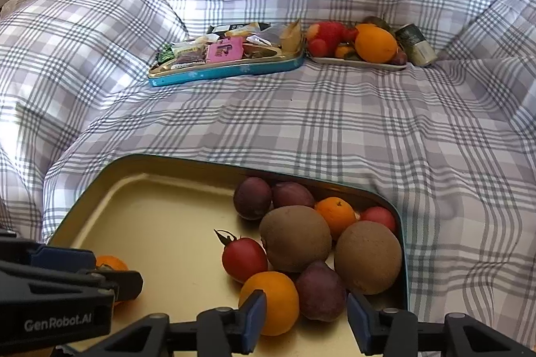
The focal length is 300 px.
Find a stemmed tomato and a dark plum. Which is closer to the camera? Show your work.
Stemmed tomato: at (244, 259), depth ≈ 22.6 cm
Dark plum: at (322, 296), depth ≈ 20.2 cm
Compare the depths: 20.2 < 22.6
Answer: dark plum
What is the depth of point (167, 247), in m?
0.261
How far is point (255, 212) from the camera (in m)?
0.269
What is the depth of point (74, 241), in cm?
23.6
